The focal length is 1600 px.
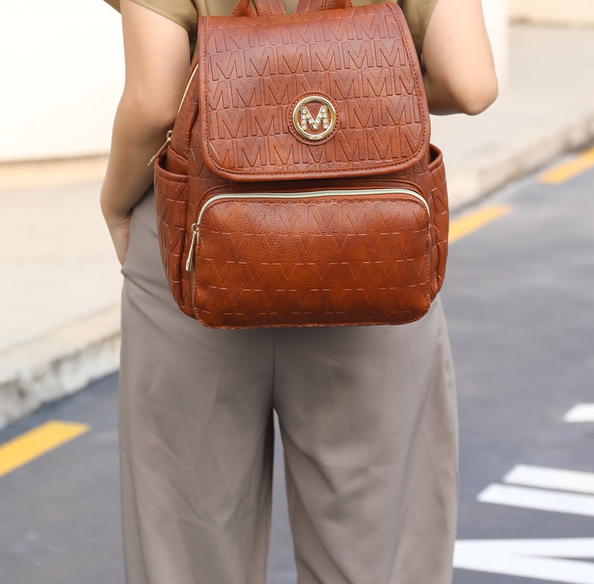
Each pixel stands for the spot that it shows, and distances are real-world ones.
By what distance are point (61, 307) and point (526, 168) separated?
3667 mm

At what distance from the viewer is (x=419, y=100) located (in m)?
2.12

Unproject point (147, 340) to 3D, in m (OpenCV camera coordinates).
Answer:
(-0.22, 0.07, 2.39)

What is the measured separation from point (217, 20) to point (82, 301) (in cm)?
369

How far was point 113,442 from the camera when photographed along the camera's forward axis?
4760mm

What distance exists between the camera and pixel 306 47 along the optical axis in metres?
2.09

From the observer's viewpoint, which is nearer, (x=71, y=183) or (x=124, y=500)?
(x=124, y=500)

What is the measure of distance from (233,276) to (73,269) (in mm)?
4091

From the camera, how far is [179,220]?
2188mm

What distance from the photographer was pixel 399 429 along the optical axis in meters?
2.41

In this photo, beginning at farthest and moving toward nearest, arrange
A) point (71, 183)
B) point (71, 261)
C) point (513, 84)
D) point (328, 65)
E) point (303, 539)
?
point (513, 84), point (71, 183), point (71, 261), point (303, 539), point (328, 65)

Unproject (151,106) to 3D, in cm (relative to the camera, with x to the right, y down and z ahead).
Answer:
(-20, -26, 222)

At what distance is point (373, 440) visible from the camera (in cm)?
240

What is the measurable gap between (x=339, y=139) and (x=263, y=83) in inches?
4.9

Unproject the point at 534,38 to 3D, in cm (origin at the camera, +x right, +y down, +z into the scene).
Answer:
(185, -198, 1240)

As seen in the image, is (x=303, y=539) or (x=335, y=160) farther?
(x=303, y=539)

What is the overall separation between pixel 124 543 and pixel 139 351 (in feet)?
1.08

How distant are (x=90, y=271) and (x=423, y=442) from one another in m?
3.79

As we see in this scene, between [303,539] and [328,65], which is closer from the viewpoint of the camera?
[328,65]

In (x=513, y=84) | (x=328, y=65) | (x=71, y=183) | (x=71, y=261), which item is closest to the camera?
(x=328, y=65)

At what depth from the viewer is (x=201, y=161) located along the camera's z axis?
6.99ft

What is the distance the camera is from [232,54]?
2.08m

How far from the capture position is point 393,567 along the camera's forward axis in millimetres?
2483
